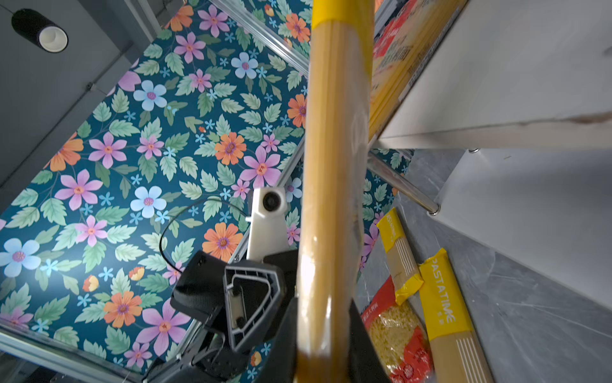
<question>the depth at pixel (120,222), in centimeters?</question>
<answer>60.5 centimeters</answer>
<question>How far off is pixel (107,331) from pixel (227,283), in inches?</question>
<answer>27.0 inches</answer>
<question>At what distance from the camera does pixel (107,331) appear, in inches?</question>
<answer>22.6 inches</answer>
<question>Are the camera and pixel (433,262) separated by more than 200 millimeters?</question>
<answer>yes</answer>
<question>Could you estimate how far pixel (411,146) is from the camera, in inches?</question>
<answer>6.8 inches</answer>
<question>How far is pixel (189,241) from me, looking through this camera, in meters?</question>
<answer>0.651 meters</answer>
